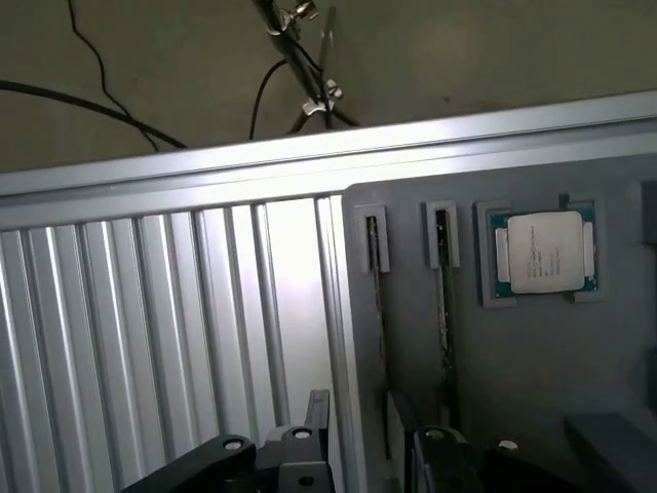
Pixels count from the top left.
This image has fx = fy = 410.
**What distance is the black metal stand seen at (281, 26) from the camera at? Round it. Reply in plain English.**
The camera is 41 cm from the black metal stand seen at (281, 26).

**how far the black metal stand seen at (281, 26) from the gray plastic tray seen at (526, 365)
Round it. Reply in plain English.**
Just about 38 cm.

